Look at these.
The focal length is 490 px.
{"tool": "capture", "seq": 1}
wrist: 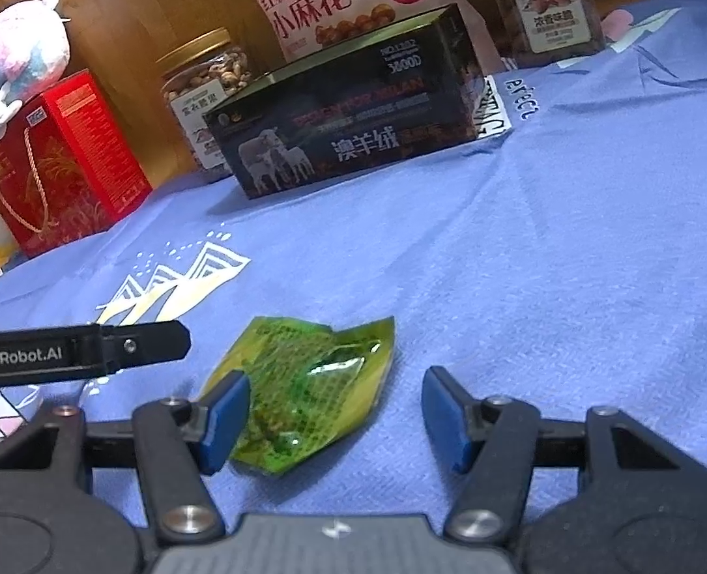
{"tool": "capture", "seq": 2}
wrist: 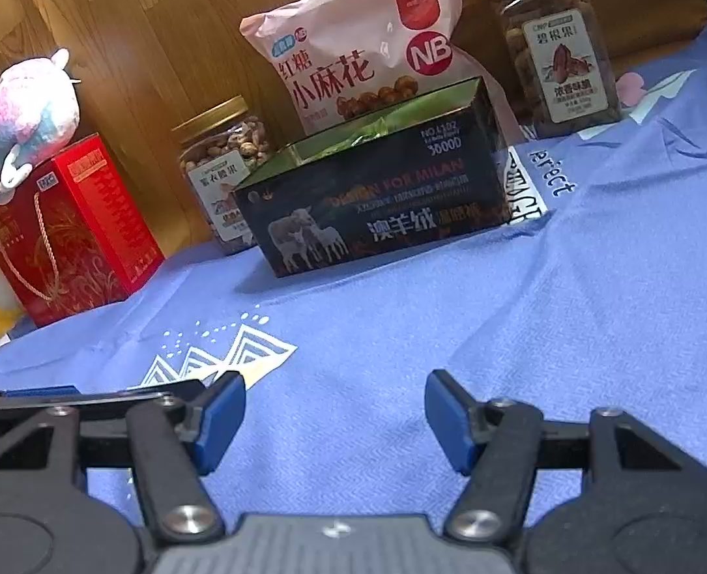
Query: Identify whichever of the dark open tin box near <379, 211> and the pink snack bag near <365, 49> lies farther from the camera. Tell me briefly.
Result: The pink snack bag, by depth.
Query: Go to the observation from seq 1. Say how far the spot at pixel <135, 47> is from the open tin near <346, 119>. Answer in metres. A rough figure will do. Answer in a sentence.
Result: I'd say 0.39 m.
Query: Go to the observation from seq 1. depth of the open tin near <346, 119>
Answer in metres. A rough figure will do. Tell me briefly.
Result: Close to 0.33 m.
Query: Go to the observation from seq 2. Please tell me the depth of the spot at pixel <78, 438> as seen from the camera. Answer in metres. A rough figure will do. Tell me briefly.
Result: 0.08 m, roughly.
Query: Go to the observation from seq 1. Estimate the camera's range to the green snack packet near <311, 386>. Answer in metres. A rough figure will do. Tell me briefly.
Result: Maybe 0.16 m.
